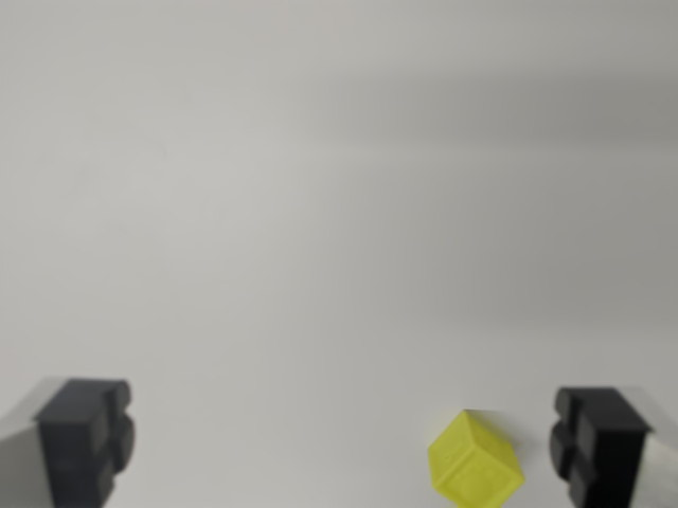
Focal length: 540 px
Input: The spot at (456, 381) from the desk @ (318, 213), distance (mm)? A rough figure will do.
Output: roughly 195 millimeters
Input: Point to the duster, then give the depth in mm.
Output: No duster in view, so I can't say.
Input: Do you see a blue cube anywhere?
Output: nope
